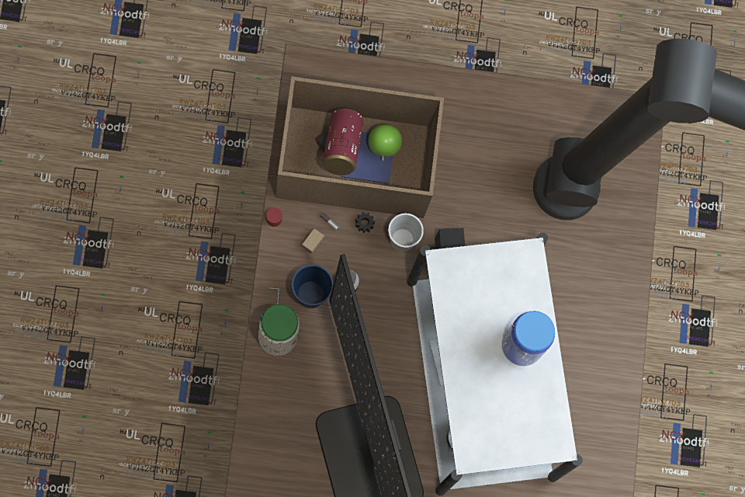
### Guess how far pixel column 283, row 102 is from the lens. A rough figure will do. Write numbers in words.
Three hundred seventy centimetres

### I need to know: is the jar near column 278, row 329 over 500 centimetres from the camera? True or false?
False

### Which is nearest the camera out of pixel column 468, row 64 and the gear near column 365, row 227?
The gear near column 365, row 227

